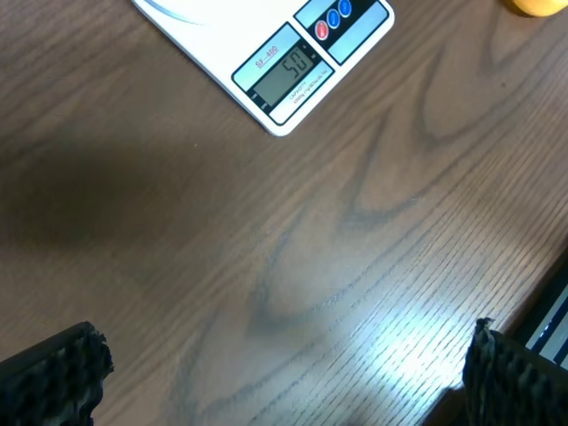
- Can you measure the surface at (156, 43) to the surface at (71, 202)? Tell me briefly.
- ~14.5cm
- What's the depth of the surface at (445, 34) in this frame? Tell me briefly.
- About 34.6cm.
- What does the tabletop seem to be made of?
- Wood or wood-look laminate
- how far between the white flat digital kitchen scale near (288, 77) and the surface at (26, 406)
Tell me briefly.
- I get 28.0cm.
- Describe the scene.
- A white digital kitchen scale sits at the top of a brown wood-grain surface, with part of a yellow object in the top right corner. Black gripper fingers show at the lower left and lower right, and a dark object with grey stripes is at the right edge. A bright light reflects off the surface at the lower right.
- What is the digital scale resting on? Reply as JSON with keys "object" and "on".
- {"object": "digital scale", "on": "table"}
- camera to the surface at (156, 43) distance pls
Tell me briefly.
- Roughly 31.5cm.
